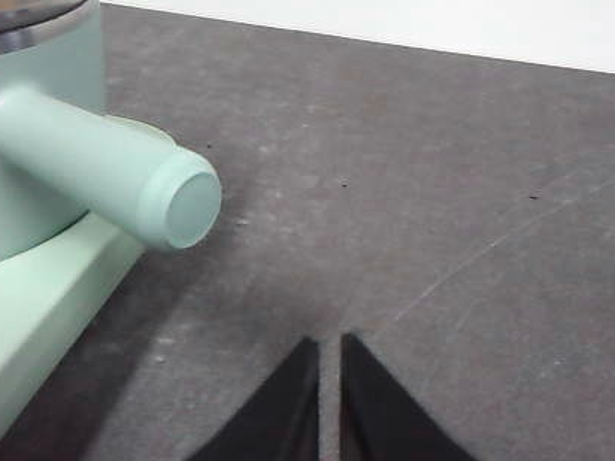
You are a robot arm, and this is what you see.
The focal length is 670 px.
Question: Depth order question: does the spot at [194, 54] come after the spot at [588, 229] going away from the camera?
Answer: yes

Question: Please tell me the depth of the spot at [296, 91] as seen from the camera. Round it.
Answer: 0.58 m

Question: Please estimate how far the spot at [279, 263] lies from the spot at [153, 181]. Round it.
Answer: 0.18 m

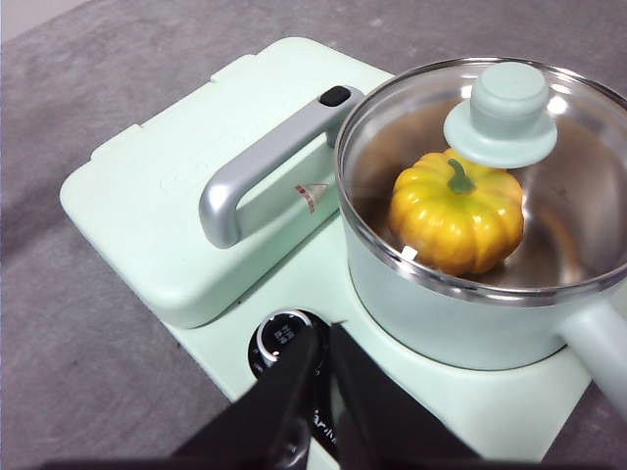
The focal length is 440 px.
Question: Depth order question: does the pumpkin at [456, 220] come after the lid at [500, 112] going away from the camera?
Answer: yes

Question: Please tell me the depth of the steamer at [441, 313] as seen from the camera. Round it.
Answer: 0.21 m

Question: Please estimate how far the steamer at [441, 313] lies from the pumpkin at [456, 220]. Round it.
Answer: 0.07 m

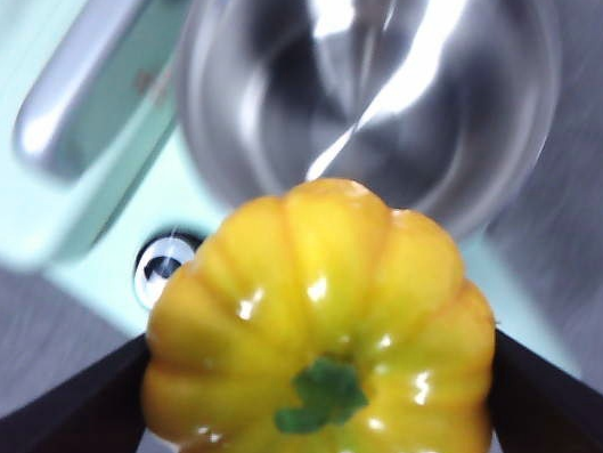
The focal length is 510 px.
Question: Depth order question: does the pumpkin at [319, 345] come after the spot at [463, 153] going away from the camera?
Answer: no

Question: Please tell me the depth of the spot at [123, 286] as seen from the camera. Round it.
Answer: 0.30 m

Question: Please estimate how far the spot at [579, 342] lies from the pumpkin at [319, 345]. Round it.
Answer: 0.31 m

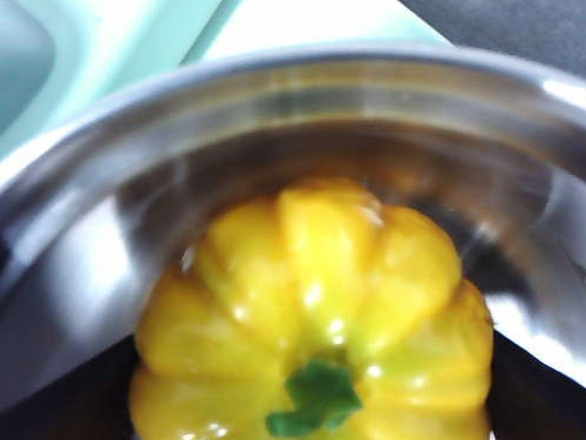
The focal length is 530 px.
Question: Depth order question: does the spot at [247, 33] come after the spot at [503, 374] going away from the camera?
Answer: yes

Question: Please tell me the depth of the pumpkin at [313, 339] as seen from the camera. Round it.
Answer: 0.10 m

Question: Please estimate how far the pumpkin at [313, 339] lies from the spot at [546, 370]. Round it.
Answer: 0.04 m

